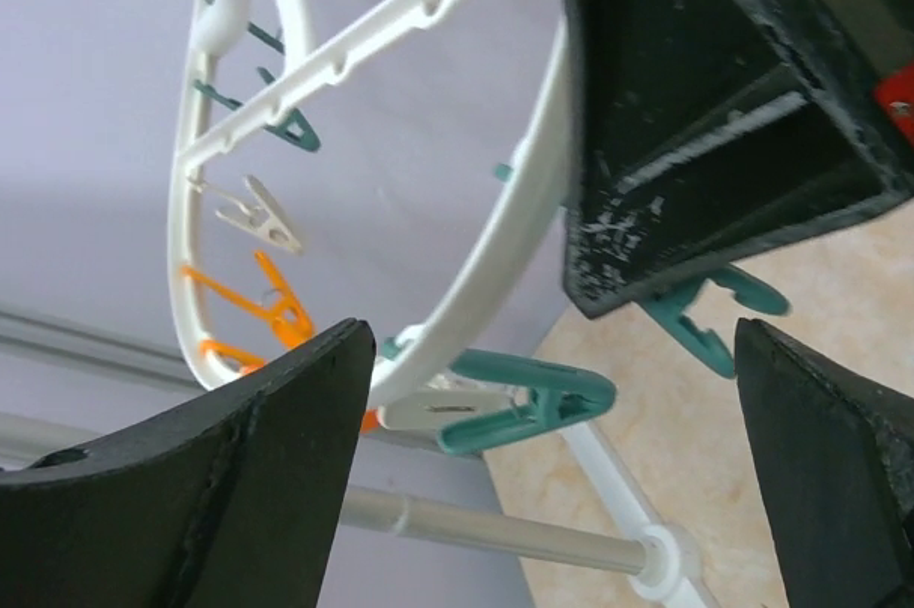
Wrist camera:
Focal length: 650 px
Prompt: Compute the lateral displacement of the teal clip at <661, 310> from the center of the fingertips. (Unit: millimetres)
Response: right: 26

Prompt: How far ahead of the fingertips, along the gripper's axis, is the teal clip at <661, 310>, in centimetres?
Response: 0.7

